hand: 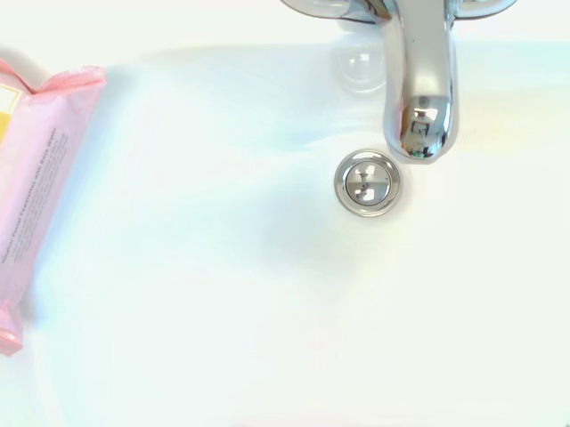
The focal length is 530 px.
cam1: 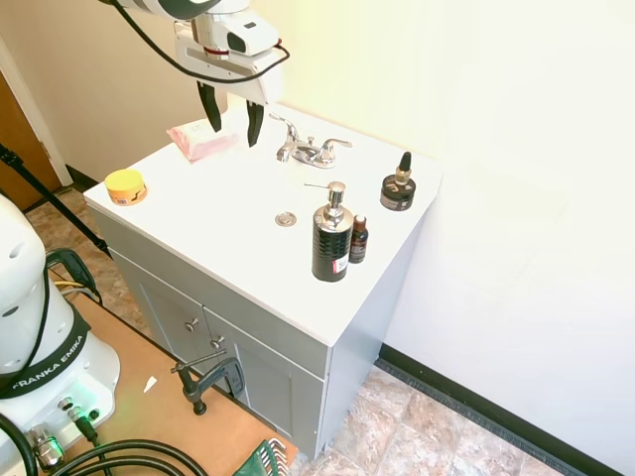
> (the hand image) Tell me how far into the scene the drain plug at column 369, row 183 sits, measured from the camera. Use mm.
~414 millimeters
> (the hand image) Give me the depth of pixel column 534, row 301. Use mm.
~407 millimeters
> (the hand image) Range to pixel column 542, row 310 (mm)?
~407 millimeters
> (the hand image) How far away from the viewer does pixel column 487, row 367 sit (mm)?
~403 millimeters
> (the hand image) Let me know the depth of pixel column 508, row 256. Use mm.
~410 millimeters
